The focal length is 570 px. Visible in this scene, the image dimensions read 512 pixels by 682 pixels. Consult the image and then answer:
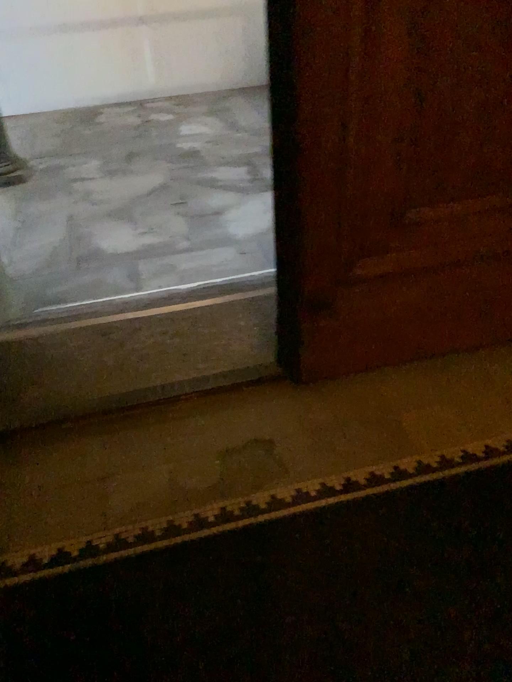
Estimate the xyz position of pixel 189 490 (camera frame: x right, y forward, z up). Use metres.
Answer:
(-0.20, 1.77, -0.49)

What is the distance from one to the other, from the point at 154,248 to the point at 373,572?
375cm

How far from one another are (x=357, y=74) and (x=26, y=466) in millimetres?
1581

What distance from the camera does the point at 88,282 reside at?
14.1 ft

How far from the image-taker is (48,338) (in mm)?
2455

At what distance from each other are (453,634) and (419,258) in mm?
1135

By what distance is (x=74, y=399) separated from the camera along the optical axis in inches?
82.3

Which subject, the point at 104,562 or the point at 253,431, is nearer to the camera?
the point at 104,562

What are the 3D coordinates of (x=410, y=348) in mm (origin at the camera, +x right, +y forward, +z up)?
(590, 2141, -58)

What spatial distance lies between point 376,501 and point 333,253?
785 mm

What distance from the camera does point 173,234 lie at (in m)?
5.00

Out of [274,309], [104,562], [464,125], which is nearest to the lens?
[104,562]

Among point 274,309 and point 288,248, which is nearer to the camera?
point 288,248

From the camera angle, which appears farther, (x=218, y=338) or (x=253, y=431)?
(x=218, y=338)

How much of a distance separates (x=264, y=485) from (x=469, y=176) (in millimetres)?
1182

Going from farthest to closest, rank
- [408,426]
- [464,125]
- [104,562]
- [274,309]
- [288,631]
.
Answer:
[274,309] > [408,426] > [464,125] > [104,562] > [288,631]

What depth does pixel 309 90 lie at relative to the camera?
152 cm

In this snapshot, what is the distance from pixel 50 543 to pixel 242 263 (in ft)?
9.91

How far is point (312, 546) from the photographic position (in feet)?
5.21

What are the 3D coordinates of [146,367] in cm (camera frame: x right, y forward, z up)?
(-42, 222, -13)

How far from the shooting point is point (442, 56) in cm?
156

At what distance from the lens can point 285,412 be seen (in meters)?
2.02

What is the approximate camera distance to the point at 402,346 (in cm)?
212
